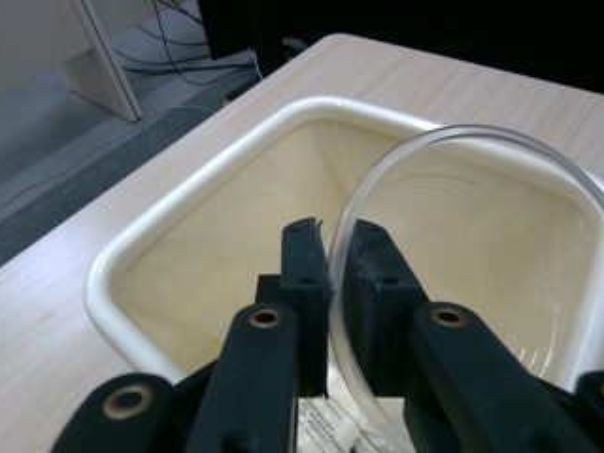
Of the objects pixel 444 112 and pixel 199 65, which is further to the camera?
pixel 199 65

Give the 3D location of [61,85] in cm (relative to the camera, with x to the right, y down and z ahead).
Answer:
(-117.8, -68.9, 198.7)

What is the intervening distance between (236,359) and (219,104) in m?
1.772

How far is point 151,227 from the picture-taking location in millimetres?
164

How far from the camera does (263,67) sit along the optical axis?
163.3 cm

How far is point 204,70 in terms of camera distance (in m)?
1.919

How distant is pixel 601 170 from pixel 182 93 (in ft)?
5.722

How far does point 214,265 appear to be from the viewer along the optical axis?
20.6 centimetres

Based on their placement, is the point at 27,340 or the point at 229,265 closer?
the point at 229,265

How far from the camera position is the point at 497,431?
0.048 meters

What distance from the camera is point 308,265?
0.289ft

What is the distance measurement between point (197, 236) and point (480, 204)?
13.6 cm

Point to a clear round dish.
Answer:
[503, 274]

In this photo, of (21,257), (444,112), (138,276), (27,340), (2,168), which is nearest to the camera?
(138,276)

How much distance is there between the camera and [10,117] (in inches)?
72.72

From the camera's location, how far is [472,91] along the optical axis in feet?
1.475

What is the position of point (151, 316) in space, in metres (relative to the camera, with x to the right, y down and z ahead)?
(-0.065, 0.039, 0.177)

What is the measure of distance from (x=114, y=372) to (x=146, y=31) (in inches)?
91.00
